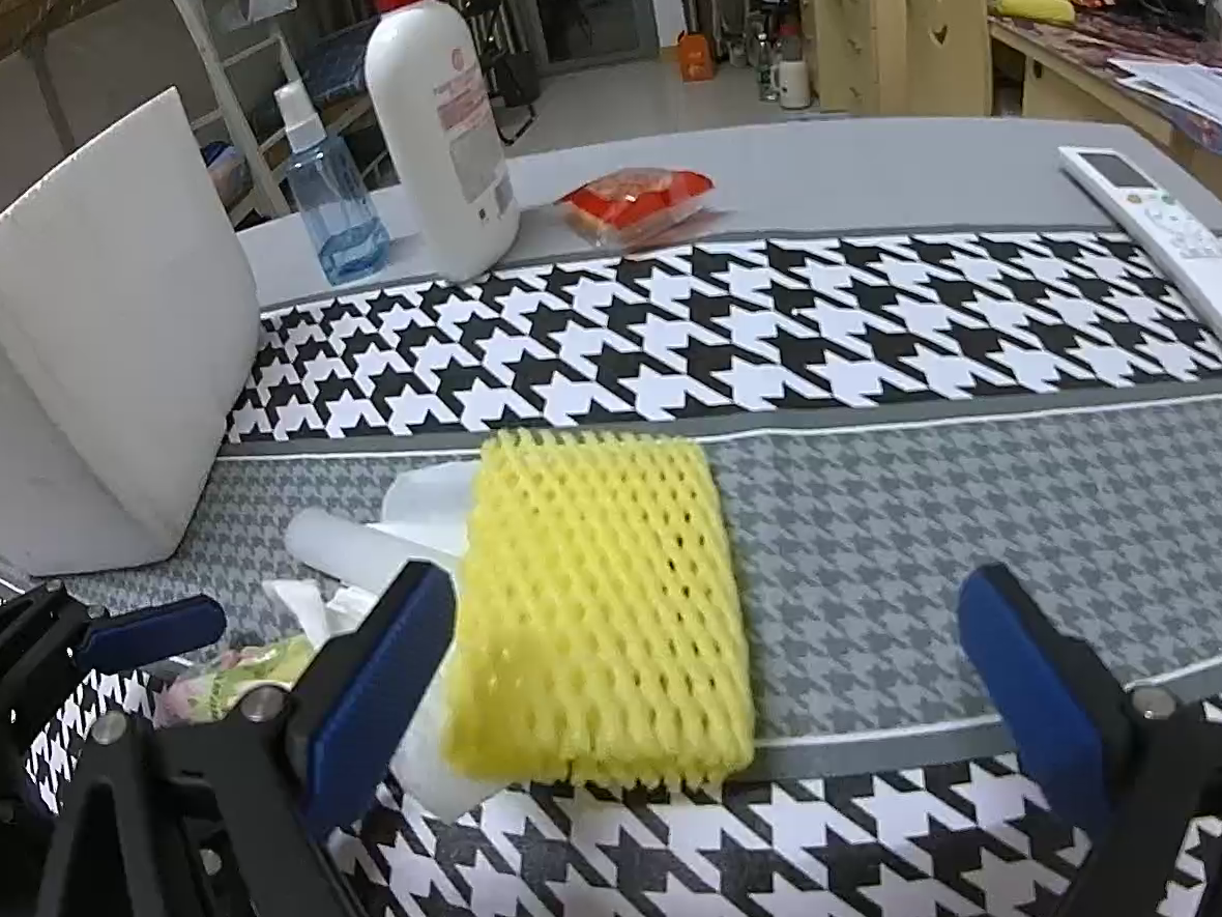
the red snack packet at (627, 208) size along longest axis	2.9 inches
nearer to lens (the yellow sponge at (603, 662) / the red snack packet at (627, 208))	the yellow sponge
